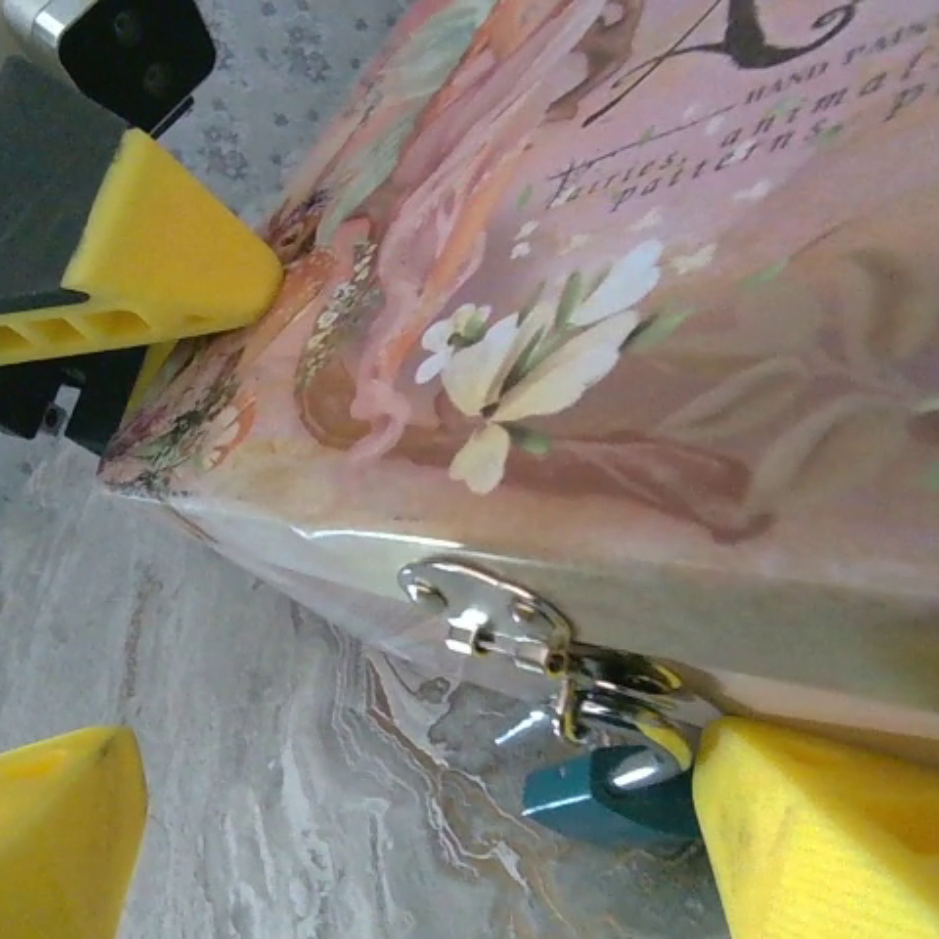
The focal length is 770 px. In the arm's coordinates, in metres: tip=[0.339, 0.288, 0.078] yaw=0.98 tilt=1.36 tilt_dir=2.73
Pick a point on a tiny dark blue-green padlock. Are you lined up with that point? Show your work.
Tiny dark blue-green padlock: at (615, 797)
Where the gripper would land if lowered straight down: (653, 900)
Offset right in the image ≈ 0.010 m (measured in the arm's xy plane; from this camera angle, the point appears left of the landing spot)
Offset up in the image ≈ 0.004 m
Image right, in the arm's axes = (cos(yaw), sin(yaw)) = (cos(0.98), sin(0.98)) = (0.557, 0.830)
Image up, in the arm's axes = (-sin(yaw), cos(yaw)) = (-0.830, 0.557)
Move = offset right × image right + offset up × image up = 0.010 × (0.557, 0.830) + 0.004 × (-0.830, 0.557) = (0.002, 0.011) m
Target = tip + move = (0.339, 0.288) + (0.002, 0.011) = (0.341, 0.299) m
Distance to move = √(0.002² + 0.011²) = 0.011 m
Lined up (within 0.02 m)? 0.011 < 0.02, so yes
